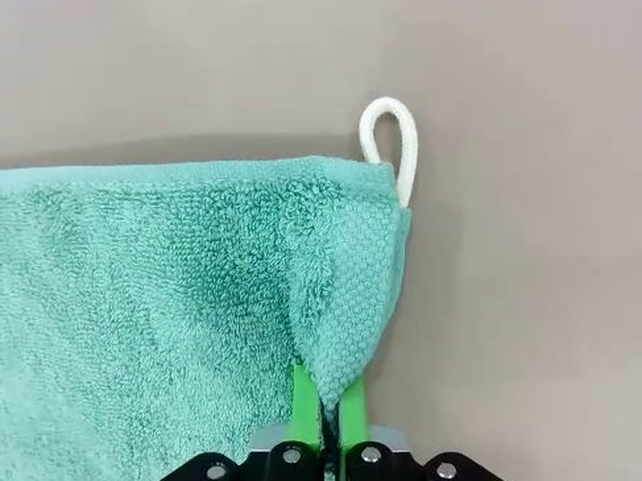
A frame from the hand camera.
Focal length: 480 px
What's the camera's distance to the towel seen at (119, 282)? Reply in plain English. About 14.4 cm from the camera.
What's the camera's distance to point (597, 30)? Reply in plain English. About 13.7 cm from the camera.
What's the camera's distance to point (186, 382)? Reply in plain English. About 14.7 cm from the camera.
